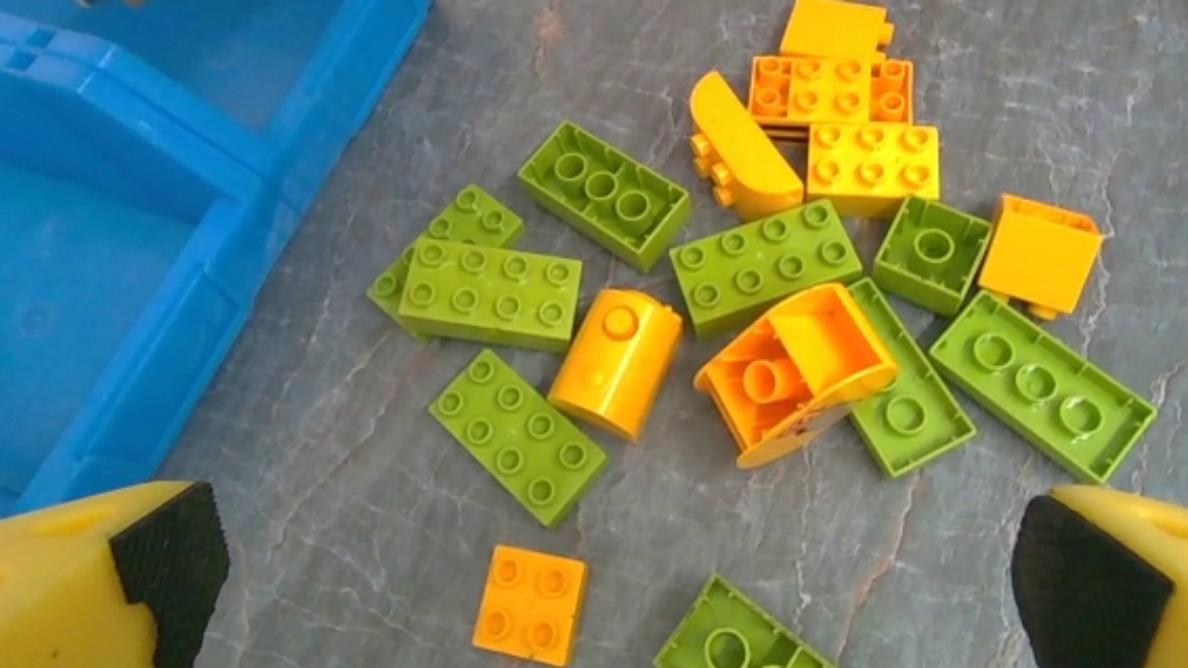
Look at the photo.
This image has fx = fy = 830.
60 millimetres wide hole, the small orange brick at (529, 603) pass or not
Return JSON. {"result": true}
